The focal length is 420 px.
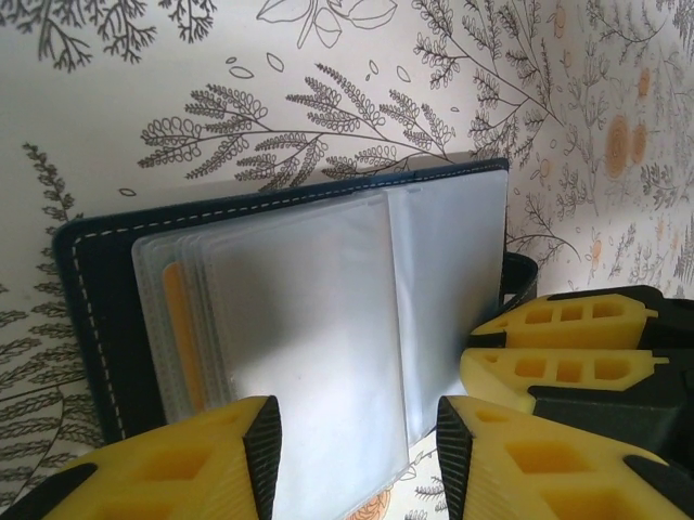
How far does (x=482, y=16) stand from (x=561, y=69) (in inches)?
2.77

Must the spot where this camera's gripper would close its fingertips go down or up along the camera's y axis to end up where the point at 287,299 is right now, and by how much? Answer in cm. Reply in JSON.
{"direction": "up", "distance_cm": 2.4}

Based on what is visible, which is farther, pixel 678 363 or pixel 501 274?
pixel 501 274

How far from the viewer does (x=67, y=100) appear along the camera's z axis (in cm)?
8.1

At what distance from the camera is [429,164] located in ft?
0.50

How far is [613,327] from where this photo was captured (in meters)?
0.15

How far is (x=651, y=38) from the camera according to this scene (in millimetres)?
275

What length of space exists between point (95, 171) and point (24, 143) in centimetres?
1.2

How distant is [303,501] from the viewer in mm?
123

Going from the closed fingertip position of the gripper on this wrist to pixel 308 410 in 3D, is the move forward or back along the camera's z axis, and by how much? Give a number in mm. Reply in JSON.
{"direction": "forward", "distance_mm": 24}

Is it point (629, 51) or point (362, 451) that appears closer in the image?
point (362, 451)

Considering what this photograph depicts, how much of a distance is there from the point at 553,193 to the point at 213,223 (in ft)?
0.60

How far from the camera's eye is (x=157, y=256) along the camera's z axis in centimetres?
8.9

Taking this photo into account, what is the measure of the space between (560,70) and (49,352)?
0.23 m

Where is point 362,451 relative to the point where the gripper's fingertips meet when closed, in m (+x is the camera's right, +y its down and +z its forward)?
(0.002, 0.027, 0.041)

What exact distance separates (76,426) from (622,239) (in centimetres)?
33.1

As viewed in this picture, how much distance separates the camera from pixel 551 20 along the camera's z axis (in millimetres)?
192

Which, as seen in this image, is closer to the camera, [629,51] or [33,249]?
[33,249]

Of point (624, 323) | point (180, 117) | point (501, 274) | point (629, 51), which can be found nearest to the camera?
point (180, 117)

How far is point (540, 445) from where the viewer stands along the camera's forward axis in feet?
0.23

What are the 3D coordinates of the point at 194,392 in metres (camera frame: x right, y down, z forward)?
(-0.036, 0.031, 0.097)

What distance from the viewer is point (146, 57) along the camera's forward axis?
0.09 m

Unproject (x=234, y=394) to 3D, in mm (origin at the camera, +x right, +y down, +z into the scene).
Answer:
(-28, 33, 103)

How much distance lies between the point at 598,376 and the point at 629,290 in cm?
4.6

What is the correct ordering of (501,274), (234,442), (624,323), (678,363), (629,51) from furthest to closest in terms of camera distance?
1. (629,51)
2. (501,274)
3. (624,323)
4. (678,363)
5. (234,442)

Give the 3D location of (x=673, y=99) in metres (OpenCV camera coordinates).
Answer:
(0.253, -0.126, 0.327)

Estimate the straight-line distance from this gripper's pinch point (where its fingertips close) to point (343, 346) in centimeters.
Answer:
3.1
